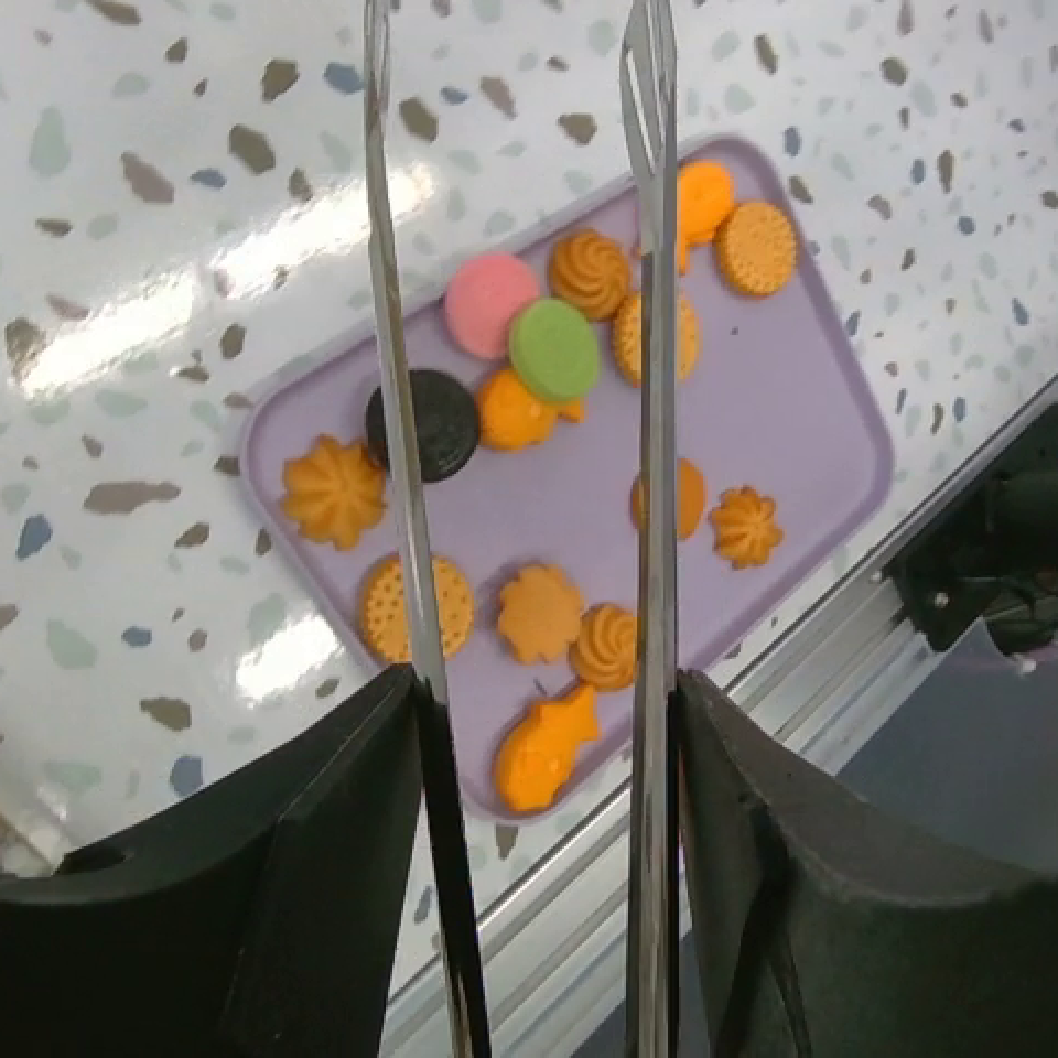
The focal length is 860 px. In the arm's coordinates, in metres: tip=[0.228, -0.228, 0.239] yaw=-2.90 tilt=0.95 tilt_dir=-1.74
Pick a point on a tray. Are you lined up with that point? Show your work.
Tray: pixel (779, 417)
Spot straight below the gripper: (294, 595)
Error right in the image ≈ 0.247 m
Error up in the image ≈ 0.087 m
Image right, in the arm's axes = (cos(yaw), sin(yaw)) = (cos(-2.90), sin(-2.90)) = (-0.971, -0.239)
Image up, in the arm's axes = (-sin(yaw), cos(yaw)) = (0.239, -0.971)
Move = error right × image right + error up × image up = 0.247 × (-0.971, -0.239) + 0.087 × (0.239, -0.971) = (-0.219, -0.144) m
New position = tip + move = (0.228, -0.228) + (-0.219, -0.144) = (0.009, -0.372) m
Length of the move = √((-0.219)² + (-0.144)²) = 0.262 m
Lined up (within 0.02 m)? 0.262 ≥ 0.02, so no
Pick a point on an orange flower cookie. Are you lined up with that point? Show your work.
Orange flower cookie: pixel (331, 501)
Spot straight below the gripper: (294, 595)
Error right in the image ≈ 0.011 m
Error up in the image ≈ 0.037 m
Image right, in the arm's axes = (cos(yaw), sin(yaw)) = (cos(-2.90), sin(-2.90)) = (-0.971, -0.239)
Image up, in the arm's axes = (-sin(yaw), cos(yaw)) = (0.239, -0.971)
Move = error right × image right + error up × image up = 0.011 × (-0.971, -0.239) + 0.037 × (0.239, -0.971) = (-0.002, -0.039) m
New position = tip + move = (0.228, -0.228) + (-0.002, -0.039) = (0.226, -0.267) m
Length of the move = √((-0.002)² + (-0.039)²) = 0.039 m
Lined up (within 0.02 m)? 0.039 ≥ 0.02, so no
